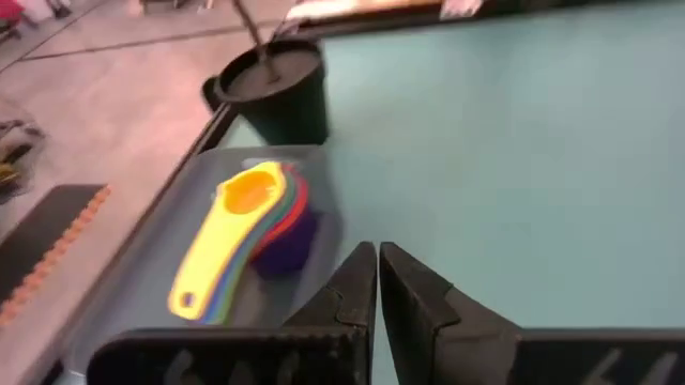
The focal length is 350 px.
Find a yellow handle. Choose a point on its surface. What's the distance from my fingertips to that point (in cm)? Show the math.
Where the fingertips would meet: pixel (377, 256), depth ≈ 11.0 cm
Yellow handle: pixel (250, 193), depth ≈ 28.0 cm
Ahead = object depth − fingertip depth = 28.0 − 11.0 = 17.0 cm
Right of the fingertips ≈ -8.6 cm
Down from the fingertips ≈ -2.1 cm
Total distance = √(ahead² + right² + down²) = √(17.0² + (-8.6)² + (-2.1)²) = 19.2 cm
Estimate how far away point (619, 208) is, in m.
0.271
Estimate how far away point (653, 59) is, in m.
0.367
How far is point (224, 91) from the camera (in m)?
0.366
